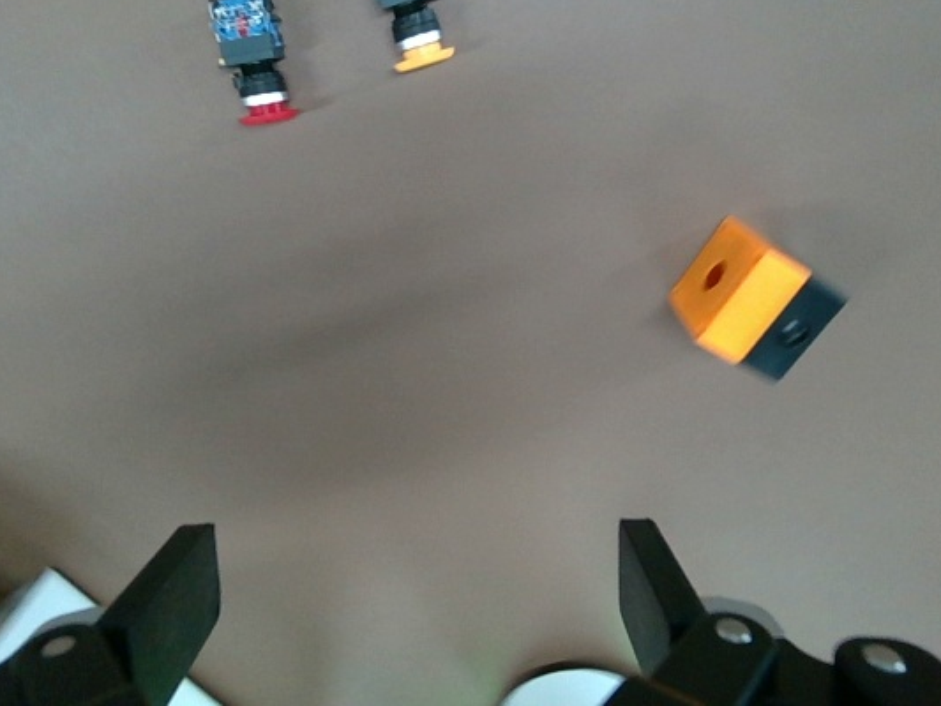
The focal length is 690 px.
How far apart are the jaw tips and the orange block seen at 738,283?
Answer: About 32.6 cm.
